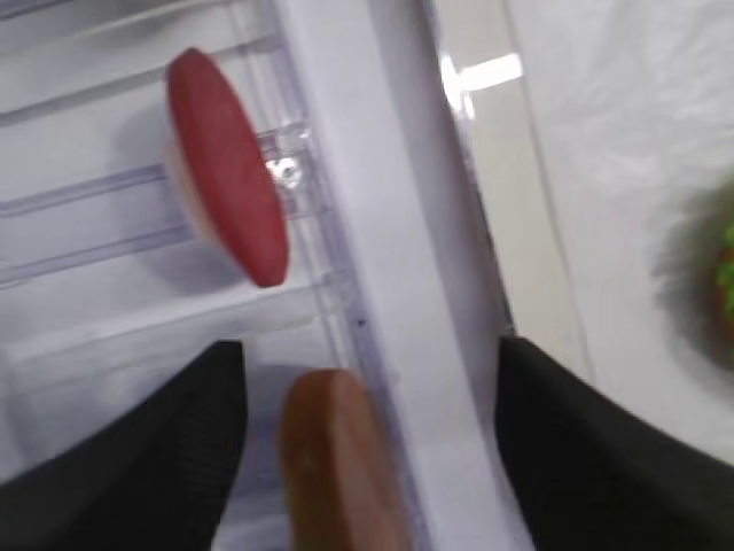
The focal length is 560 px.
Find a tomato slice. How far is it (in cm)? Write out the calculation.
Location: (218, 140)
Opposite edges: (183, 53), (274, 285)
Size in pixels = sqrt((274 - 183)^2 + (285 - 53)^2) = 249 px
Physical size: about 8.0 cm
Depth = focal length * physical size / size in pixels = 560 * 8.0 / 249 = 18.0 cm
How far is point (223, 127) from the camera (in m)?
0.18
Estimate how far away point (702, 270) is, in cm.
23.8
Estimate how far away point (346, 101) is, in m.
0.24
